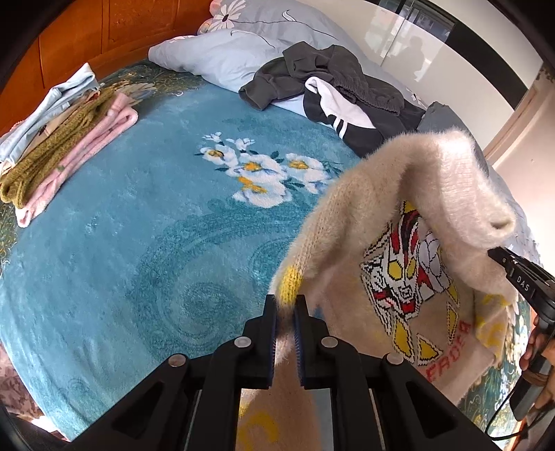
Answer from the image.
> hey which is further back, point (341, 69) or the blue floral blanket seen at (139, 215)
point (341, 69)
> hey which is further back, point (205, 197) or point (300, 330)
point (205, 197)
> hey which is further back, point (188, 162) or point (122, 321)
point (188, 162)
